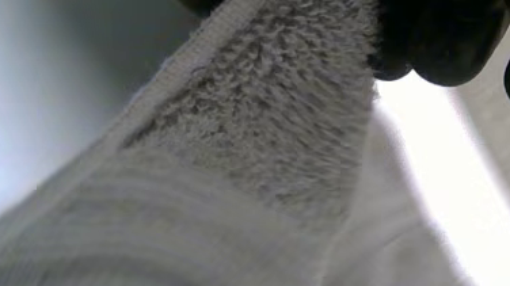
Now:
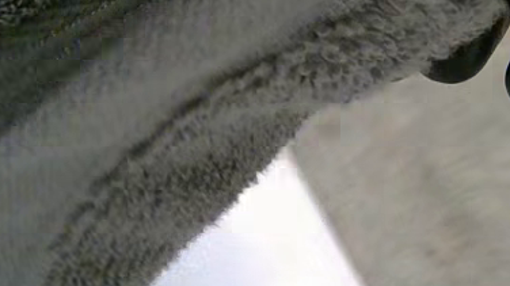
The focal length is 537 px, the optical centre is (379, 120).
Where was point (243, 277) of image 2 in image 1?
out of view
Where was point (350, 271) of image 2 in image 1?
out of view
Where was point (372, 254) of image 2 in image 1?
out of view
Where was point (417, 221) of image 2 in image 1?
out of view
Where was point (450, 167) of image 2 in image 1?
out of view
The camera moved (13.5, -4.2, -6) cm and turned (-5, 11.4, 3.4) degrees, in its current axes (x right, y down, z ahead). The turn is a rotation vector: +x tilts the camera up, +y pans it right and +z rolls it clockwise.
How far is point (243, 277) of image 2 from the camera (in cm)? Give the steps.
Same point in image 1: out of view, so can't triangulate
Depth ≈ 57.3 cm
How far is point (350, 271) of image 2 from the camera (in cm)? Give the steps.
Same point in image 1: out of view, so can't triangulate
Depth ≈ 70.1 cm
